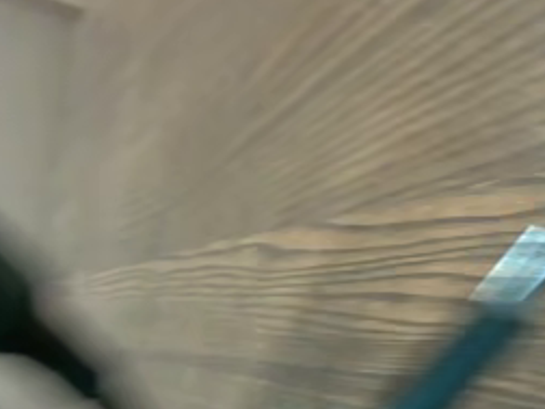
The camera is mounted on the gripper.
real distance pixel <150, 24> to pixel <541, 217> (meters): 0.562
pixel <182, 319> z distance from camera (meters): 0.506
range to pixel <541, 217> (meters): 0.227
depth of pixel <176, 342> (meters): 0.511
